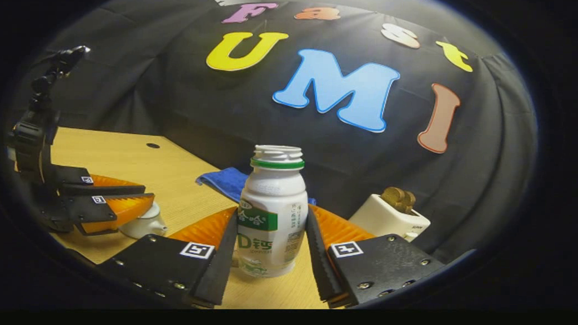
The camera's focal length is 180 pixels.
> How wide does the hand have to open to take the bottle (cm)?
5.2 cm
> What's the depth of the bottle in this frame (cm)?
12.0 cm
